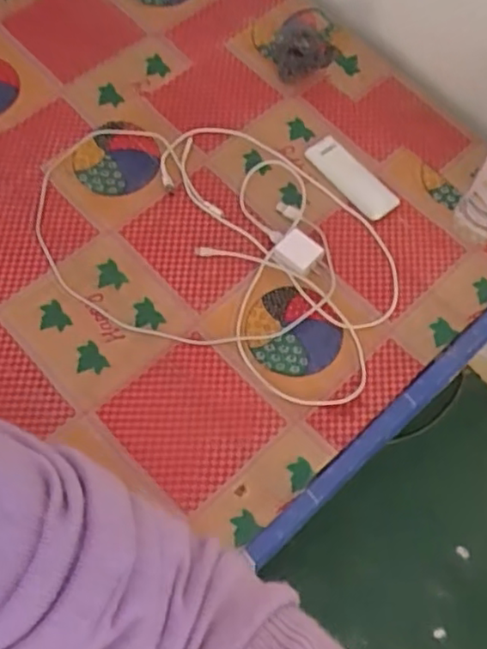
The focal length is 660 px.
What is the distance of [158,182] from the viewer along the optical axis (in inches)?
33.66

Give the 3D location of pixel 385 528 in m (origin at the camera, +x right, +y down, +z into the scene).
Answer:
(0.276, 0.396, 1.294)

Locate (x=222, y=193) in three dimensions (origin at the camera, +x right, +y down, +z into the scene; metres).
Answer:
(-0.028, -0.170, 0.861)

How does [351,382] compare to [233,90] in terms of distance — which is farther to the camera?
[233,90]

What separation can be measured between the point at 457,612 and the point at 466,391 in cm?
41.9

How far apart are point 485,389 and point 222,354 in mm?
789

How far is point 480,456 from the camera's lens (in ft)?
4.265

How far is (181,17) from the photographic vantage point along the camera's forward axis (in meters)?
0.977

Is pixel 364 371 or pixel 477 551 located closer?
pixel 364 371

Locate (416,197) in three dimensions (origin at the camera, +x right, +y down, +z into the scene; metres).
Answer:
(0.233, -0.172, 0.888)

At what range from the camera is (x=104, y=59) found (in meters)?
0.936

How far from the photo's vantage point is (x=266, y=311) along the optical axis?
2.624ft

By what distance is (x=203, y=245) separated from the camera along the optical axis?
32.61 inches

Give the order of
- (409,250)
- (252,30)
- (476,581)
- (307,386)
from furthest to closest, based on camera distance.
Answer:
(476,581), (252,30), (409,250), (307,386)

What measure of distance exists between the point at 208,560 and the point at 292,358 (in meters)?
0.469

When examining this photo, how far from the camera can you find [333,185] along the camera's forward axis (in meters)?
0.877

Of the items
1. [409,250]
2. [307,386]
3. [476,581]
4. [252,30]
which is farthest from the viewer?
[476,581]

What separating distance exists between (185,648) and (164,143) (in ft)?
2.319

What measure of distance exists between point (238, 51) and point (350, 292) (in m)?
0.420

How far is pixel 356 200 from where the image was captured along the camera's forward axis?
870 millimetres

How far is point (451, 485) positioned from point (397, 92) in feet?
2.459

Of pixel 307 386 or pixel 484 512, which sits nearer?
pixel 307 386

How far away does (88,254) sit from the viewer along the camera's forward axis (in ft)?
2.637
